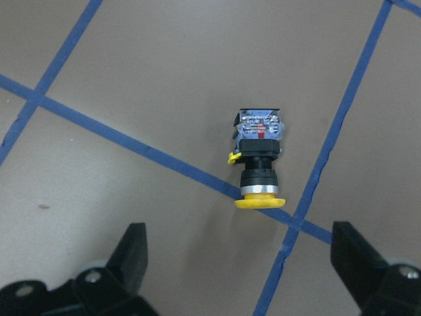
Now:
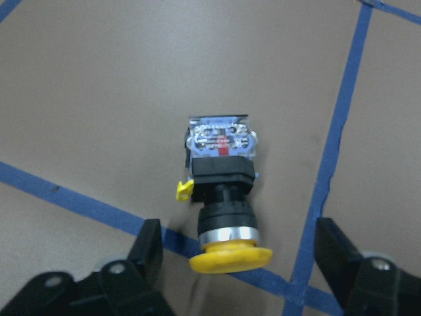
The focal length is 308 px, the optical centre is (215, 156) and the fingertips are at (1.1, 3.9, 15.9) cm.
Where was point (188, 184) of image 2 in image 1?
[237, 155]
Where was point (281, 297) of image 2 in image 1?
[286, 225]
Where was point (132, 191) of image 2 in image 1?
[196, 152]
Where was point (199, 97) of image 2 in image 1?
[244, 83]
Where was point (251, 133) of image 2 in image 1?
[280, 123]
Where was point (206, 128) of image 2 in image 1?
[250, 118]
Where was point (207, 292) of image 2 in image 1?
[241, 218]
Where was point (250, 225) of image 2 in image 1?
[273, 184]
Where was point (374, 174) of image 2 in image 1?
[362, 149]
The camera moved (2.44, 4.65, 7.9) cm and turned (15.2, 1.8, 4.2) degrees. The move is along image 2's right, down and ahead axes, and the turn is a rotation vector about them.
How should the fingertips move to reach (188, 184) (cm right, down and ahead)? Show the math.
Same point in image 1: (237, 155)
Lens distortion: small
With the camera's turn undone = (237, 155) rotated by (-15.2, -1.8, -4.2) degrees = (231, 237)
Parallax in y = 237 - 184 = 53 px
Pixels from centre = 237 - 156 = 81 px
Depth = (focal length * move down - pixels from centre * move ahead) / parallax = (308 * 4.65 - 81 * 7.9) / 53 = (1432.2 - 639.9) / 53 = 792.3 / 53 = 14.9 cm
Right of the camera = (x - centre x) * depth / focal length = (188 - 215) * 14.9 / 308 = -1.3 cm
Down from the camera = (y - centre y) * depth / focal length = (184 - 156) * 14.9 / 308 = 1.4 cm
Offset = (right, down, depth) - fingertips = (-1.3, 1.4, 14.9) - (1.1, 3.9, 15.9) = (-2.4, -2.5, -1.0) cm
Would closing now pinch that exact spot? no
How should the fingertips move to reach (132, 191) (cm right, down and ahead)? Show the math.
Same point in image 1: (196, 152)
Lens distortion: small
With the camera's turn undone = (196, 152) rotated by (-15.2, -1.8, -4.2) degrees = (188, 237)
Parallax in x = 188 - 132 = 56 px
Pixels from centre = 188 - 215 = -27 px
Depth = (focal length * move right - pixels from centre * move ahead) / parallax = (308 * 2.44 - (-27) * 7.9) / 56 = (751.52 - (-213.3)) / 56 = 964.82 / 56 = 17.2 cm
Right of the camera = (x - centre x) * depth / focal length = (132 - 215) * 17.2 / 308 = -4.6 cm
Down from the camera = (y - centre y) * depth / focal length = (191 - 156) * 17.2 / 308 = 2.0 cm
Offset = (right, down, depth) - fingertips = (-4.6, 2.0, 17.2) - (1.1, 3.9, 15.9) = (-5.7, -1.9, 1.3) cm
Would closing now pinch that exact spot? no
